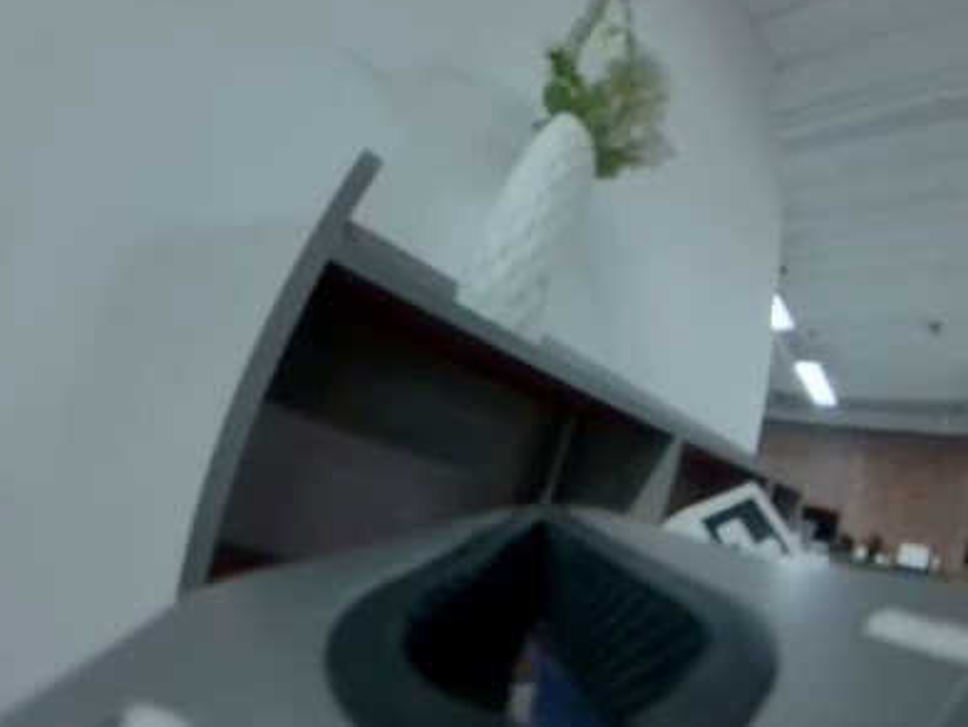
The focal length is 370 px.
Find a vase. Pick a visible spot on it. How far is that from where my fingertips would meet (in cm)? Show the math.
Where the fingertips would meet: pixel (560, 496), depth: about 11.0 cm
Vase: pixel (532, 227), depth: about 24.0 cm
Forward = object depth - fingertip depth = 24.0 - 11.0 = 13.0 cm
Right of the fingertips: about -1.0 cm
Down from the fingertips: about -11.8 cm
Distance = sqrt(forward^2 + right^2 + down^2) = sqrt(13.0^2 + (-1.0)^2 + (-11.8)^2) = 17.6 cm
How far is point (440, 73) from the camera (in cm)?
33.1
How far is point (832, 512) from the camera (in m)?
3.650
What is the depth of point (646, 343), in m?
0.510
